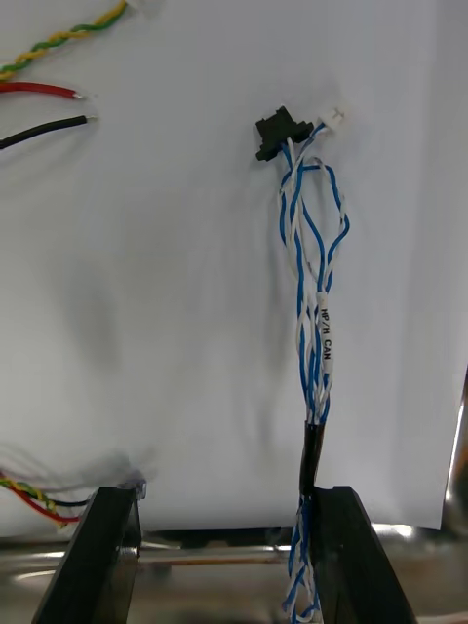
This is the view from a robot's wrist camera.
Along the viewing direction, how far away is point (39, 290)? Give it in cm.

12.0 cm

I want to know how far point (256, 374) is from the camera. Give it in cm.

13.2 cm

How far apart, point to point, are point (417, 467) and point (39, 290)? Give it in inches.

5.9 in

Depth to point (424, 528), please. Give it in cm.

15.7 cm

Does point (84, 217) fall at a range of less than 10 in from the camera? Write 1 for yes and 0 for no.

1

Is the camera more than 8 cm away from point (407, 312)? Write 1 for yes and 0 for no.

1

